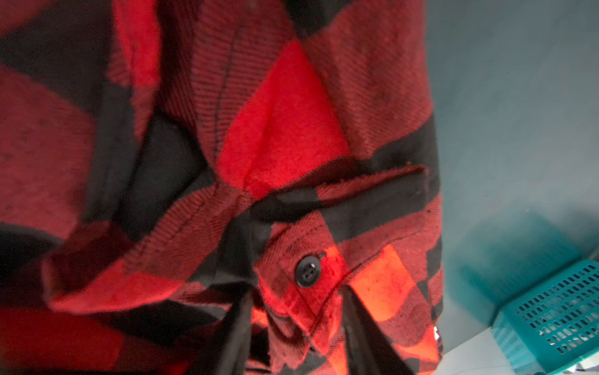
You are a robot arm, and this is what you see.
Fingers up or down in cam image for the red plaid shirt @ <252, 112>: up
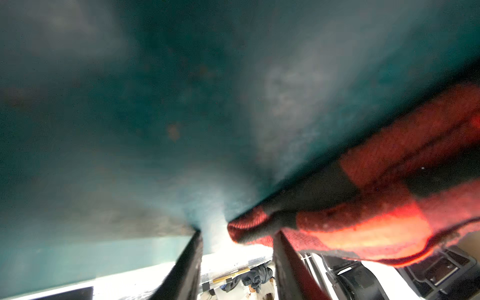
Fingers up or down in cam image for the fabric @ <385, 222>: up
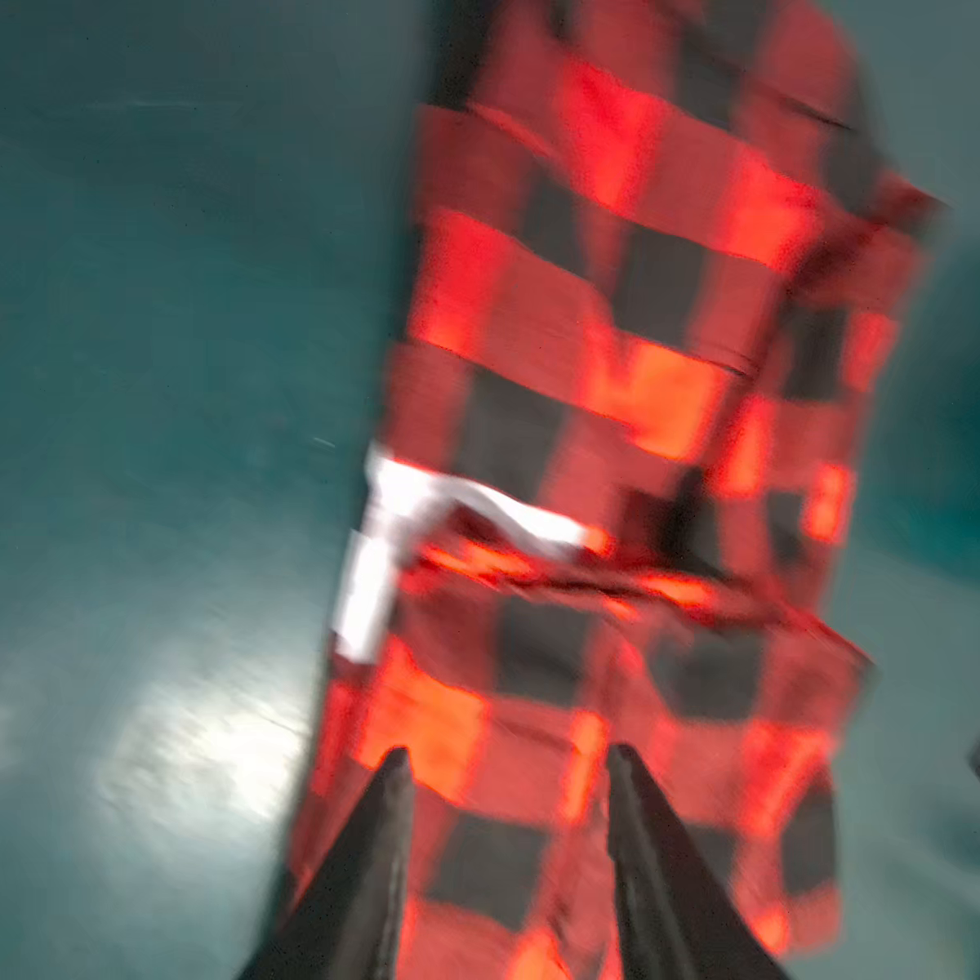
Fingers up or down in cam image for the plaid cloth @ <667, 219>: up
